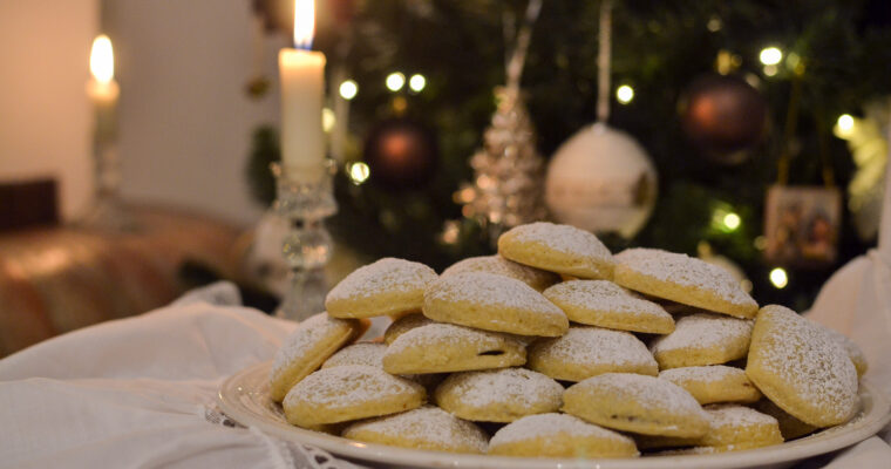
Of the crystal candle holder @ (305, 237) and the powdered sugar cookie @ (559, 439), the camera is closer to the powdered sugar cookie.
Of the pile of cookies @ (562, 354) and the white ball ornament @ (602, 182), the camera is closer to the pile of cookies.
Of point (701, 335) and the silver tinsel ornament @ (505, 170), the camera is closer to point (701, 335).
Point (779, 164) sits 102.2 cm from the camera.
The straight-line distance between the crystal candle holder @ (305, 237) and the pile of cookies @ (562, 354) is 24.1 cm.
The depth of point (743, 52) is 97.7 cm.
